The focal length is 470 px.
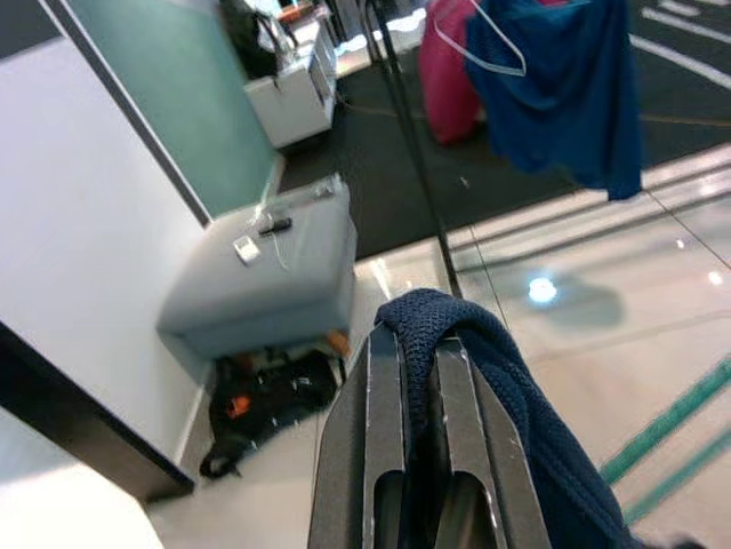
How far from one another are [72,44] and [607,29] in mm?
1303

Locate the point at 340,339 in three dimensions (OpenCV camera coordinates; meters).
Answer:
(-0.078, 0.185, 1.278)

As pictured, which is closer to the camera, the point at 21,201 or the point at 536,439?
the point at 536,439

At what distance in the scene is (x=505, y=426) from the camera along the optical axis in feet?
0.242

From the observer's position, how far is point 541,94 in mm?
1038

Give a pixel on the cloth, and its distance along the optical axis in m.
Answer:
[504,376], 0.097 m

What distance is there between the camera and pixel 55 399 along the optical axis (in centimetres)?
92.2

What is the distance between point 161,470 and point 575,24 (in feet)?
4.372

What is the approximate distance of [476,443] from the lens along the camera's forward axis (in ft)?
0.225

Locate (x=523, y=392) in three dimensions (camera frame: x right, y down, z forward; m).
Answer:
(0.034, 0.027, 0.102)

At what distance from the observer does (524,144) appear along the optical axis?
3.731ft

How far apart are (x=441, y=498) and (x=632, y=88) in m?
1.092

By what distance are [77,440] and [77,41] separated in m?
1.031

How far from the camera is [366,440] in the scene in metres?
0.068

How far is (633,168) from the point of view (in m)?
1.018

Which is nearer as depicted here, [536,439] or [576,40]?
[536,439]

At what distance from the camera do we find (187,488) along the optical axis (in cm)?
112.7

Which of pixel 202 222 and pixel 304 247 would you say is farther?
pixel 202 222
